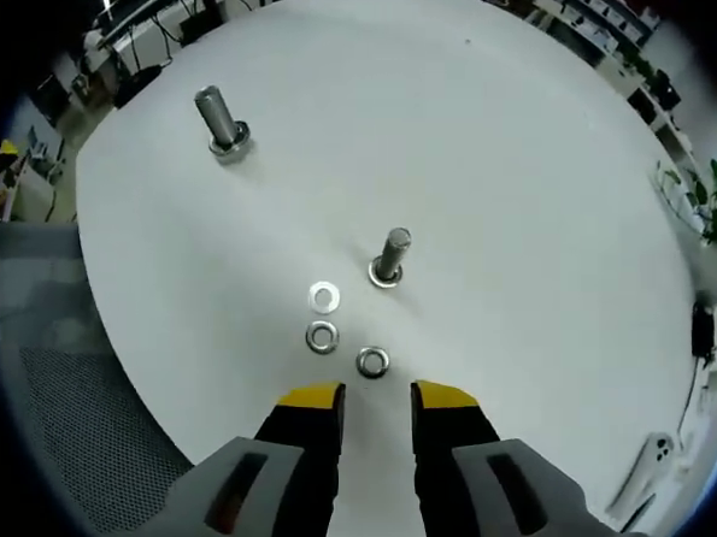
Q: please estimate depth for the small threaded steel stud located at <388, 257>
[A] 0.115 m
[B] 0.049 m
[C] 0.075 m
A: A
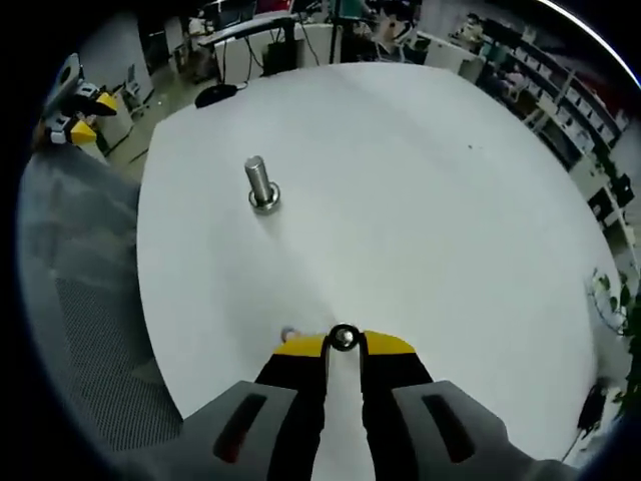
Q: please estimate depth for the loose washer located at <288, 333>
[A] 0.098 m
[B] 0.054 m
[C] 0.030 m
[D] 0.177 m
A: D
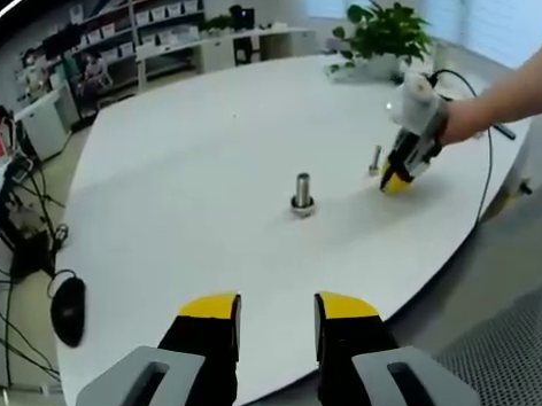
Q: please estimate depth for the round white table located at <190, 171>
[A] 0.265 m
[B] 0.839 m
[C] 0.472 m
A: C
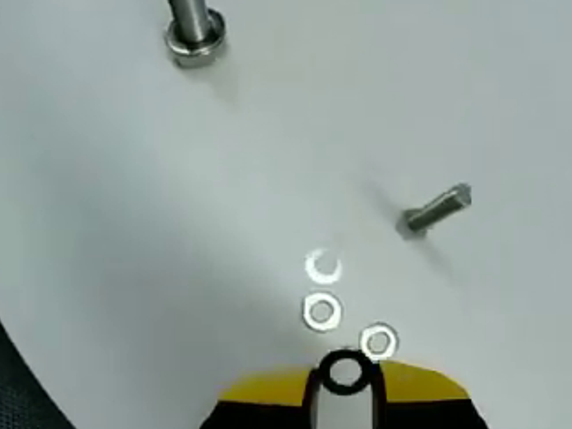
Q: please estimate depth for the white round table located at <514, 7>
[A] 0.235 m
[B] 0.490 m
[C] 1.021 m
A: A
